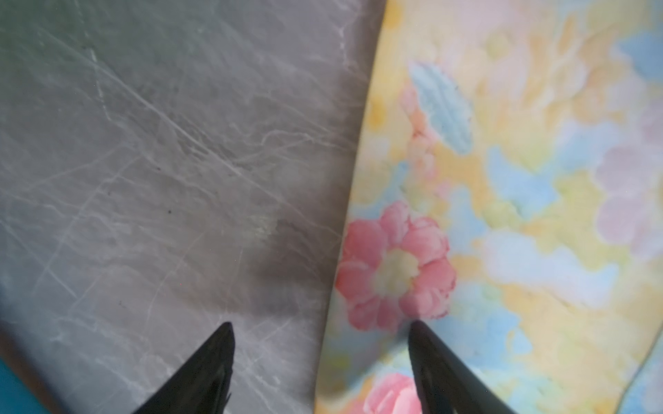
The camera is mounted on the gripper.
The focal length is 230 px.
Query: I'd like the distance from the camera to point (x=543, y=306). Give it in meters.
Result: 0.090 meters
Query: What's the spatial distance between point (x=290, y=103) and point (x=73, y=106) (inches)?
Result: 3.5 inches
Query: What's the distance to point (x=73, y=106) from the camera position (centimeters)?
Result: 9.2 centimeters
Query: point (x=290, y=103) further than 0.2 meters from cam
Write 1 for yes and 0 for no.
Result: 0
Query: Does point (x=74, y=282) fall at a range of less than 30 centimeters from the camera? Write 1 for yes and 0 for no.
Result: 1
